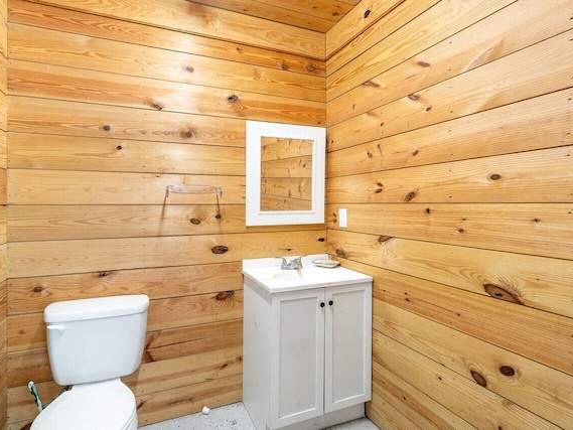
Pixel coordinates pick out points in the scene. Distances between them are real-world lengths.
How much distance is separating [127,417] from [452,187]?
155 centimetres

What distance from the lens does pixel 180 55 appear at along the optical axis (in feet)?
5.94

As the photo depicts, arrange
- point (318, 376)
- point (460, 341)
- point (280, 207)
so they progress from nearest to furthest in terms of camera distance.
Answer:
point (460, 341)
point (318, 376)
point (280, 207)

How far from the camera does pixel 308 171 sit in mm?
2123

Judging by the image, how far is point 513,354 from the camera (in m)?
1.15

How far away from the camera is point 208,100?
187 centimetres

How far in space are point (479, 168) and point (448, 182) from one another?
0.14 meters

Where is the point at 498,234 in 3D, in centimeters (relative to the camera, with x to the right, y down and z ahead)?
(75, 7, 119)

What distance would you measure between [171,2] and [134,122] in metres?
0.70

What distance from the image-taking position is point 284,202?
2061 mm

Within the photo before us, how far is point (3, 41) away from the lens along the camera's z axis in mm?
1471

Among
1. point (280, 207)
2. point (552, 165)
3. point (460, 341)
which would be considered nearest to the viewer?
point (552, 165)

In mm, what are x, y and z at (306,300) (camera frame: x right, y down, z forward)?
(99, 431, 1649)

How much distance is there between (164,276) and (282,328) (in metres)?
0.72

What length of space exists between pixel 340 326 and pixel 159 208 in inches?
45.9

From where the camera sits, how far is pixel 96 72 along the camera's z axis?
1649 mm

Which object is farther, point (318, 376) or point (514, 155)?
point (318, 376)

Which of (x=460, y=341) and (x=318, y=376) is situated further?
(x=318, y=376)

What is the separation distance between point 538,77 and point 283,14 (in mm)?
1455

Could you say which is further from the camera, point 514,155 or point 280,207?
point 280,207

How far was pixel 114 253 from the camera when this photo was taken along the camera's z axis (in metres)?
1.69

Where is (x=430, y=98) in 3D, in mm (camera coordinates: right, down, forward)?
(627, -510, 1448)

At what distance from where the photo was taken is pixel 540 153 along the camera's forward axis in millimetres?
1065
